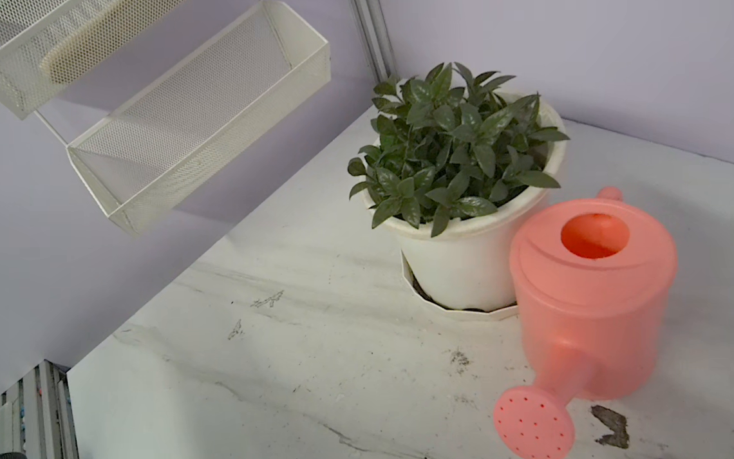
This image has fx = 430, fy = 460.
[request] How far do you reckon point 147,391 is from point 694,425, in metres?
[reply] 0.543 metres
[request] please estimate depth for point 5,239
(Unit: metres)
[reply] 0.516 metres
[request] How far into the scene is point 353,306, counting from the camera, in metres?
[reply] 0.498 metres
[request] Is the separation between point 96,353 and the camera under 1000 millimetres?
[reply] yes
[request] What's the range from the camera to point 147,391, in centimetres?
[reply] 51.1 centimetres
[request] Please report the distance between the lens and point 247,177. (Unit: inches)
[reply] 27.7 inches
